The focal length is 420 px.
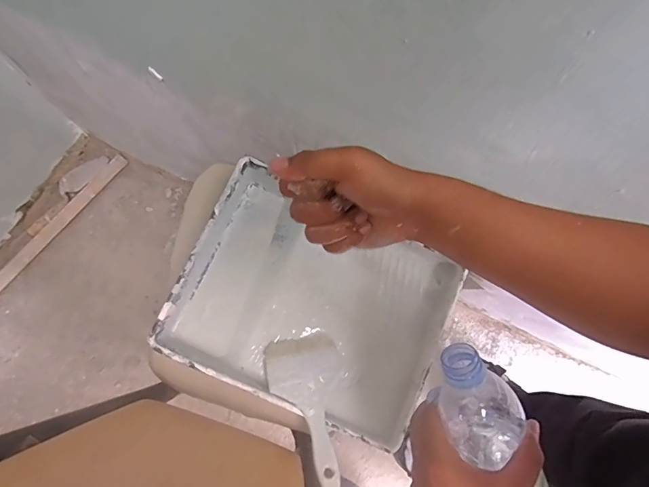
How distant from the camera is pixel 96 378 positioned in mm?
1079

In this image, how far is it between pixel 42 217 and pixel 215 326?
86.7cm

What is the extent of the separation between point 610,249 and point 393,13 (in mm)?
244

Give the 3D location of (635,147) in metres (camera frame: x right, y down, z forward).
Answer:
(0.267, -0.082, 0.358)

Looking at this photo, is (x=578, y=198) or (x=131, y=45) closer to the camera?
(x=578, y=198)

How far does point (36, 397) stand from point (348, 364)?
95.8 centimetres

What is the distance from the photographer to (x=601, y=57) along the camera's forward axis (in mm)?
294

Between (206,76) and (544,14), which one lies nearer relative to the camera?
(544,14)

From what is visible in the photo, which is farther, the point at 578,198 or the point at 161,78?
the point at 161,78

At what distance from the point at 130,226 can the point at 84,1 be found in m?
0.743

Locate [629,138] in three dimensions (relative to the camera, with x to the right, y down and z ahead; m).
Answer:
(0.257, -0.089, 0.351)

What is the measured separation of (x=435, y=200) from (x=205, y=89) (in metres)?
0.428

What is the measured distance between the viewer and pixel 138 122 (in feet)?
2.864

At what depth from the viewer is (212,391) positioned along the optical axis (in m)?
0.607

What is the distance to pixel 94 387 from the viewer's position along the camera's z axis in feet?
3.502

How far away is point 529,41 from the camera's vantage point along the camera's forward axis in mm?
307

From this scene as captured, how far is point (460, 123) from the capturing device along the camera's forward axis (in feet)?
1.389

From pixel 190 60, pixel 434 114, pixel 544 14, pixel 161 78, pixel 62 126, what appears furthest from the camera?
pixel 62 126

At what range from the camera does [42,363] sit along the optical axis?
1.115 metres

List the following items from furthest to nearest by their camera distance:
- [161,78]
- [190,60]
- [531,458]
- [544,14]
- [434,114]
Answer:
[161,78] > [190,60] > [434,114] > [531,458] > [544,14]

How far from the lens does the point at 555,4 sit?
27.1cm

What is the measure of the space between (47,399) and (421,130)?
1.150 m

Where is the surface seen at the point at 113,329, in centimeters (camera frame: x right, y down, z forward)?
(-56.8, 23.3, 112.2)
